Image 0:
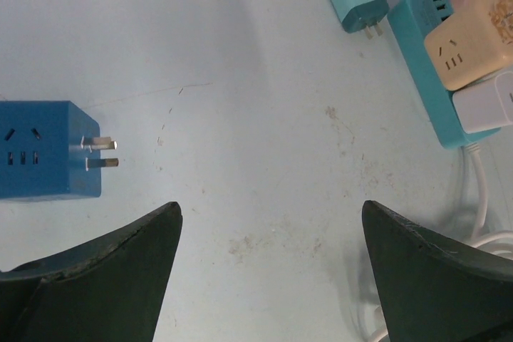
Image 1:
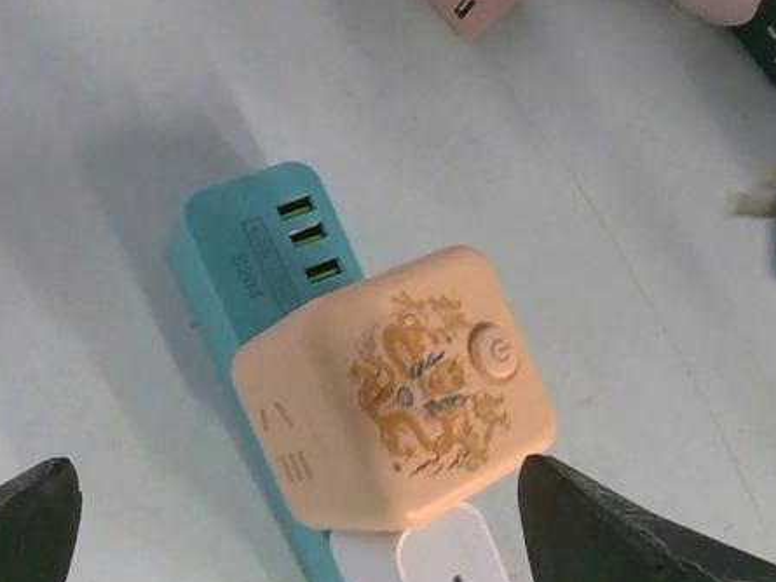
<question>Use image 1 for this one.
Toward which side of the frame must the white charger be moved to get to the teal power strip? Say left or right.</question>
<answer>Left</answer>
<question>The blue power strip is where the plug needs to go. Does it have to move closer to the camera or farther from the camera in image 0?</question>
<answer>Farther</answer>
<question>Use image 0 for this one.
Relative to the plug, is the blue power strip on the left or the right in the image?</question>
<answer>Right</answer>
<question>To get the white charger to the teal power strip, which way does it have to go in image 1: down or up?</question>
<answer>Up</answer>
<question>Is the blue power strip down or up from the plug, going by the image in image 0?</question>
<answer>Up</answer>
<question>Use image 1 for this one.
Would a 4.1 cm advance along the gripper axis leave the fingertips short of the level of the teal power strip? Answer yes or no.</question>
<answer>Yes</answer>
